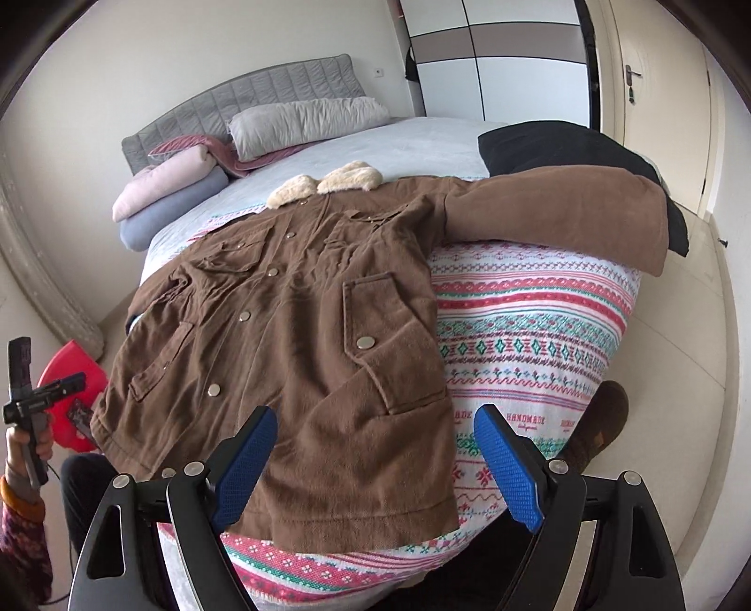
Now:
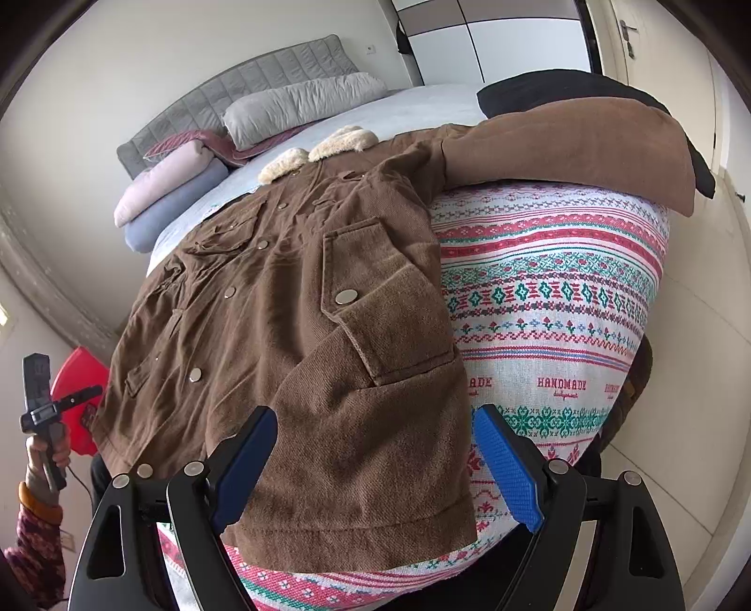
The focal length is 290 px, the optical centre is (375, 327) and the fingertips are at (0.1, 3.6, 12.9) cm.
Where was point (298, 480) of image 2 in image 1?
[331, 482]
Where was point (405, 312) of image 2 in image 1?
[413, 361]
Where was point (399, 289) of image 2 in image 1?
[409, 343]
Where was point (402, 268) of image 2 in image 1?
[410, 322]
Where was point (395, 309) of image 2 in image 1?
[407, 358]
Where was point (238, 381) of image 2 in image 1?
[266, 402]
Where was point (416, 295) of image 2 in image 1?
[421, 348]
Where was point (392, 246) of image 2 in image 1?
[400, 299]
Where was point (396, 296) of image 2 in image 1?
[407, 348]
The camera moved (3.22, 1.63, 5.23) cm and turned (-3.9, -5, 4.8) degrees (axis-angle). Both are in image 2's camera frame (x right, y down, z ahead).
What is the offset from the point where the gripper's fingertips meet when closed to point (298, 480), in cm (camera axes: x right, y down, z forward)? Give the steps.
In image 1: (331, 482)
Lens distortion: significant, but it mostly cancels in the depth
Corrected for the turn = (331, 482) rotated by (3.9, 5, -4.8) degrees = (369, 458)
Shift in x = 369 − 298 = 71 px
Pixels from centre = 369 − 375 = -6 px
Depth = (focal length × move right − pixels from centre × move ahead) / shift = (290 × 3.22 − (-6) × 5.23) / 71 = (933.8 − (-31.38)) / 71 = 965.18 / 71 = 13.6 cm
Right of the camera ≈ -4.1 cm
Down from the camera ≈ 8.2 cm
Offset = (right, down, depth) − fingertips = (-4.1, 8.2, 13.6) − (0.1, 3.6, 12.9) = (-4.2, 4.6, 0.7) cm
If I closed now, would that point be between the fingertips? no
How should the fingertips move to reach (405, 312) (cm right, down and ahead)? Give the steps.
In image 1: (413, 361)
Lens distortion: small
Corrected for the turn = (413, 361) rotated by (3.9, 5, -4.8) degrees = (441, 337)
Shift in x = 441 − 405 = 36 px
Pixels from centre = 441 − 375 = 66 px
Depth = (focal length × move right − pixels from centre × move ahead) / shift = (290 × 3.22 − 66 × 5.23) / 36 = (933.8 − 345.18) / 36 = 588.62 / 36 = 16.4 cm
Right of the camera = (x − centre x) × depth / focal length = (405 − 375) × 16.4 / 290 = 1.7 cm
Down from the camera = (y − centre y) × depth / focal length = (312 − 327) × 16.4 / 290 = -0.8 cm
Offset = (right, down, depth) − fingertips = (1.7, -0.8, 16.4) − (0.1, 3.6, 12.9) = (1.6, -4.4, 3.5) cm
If I closed now, would that point be between the fingertips? no
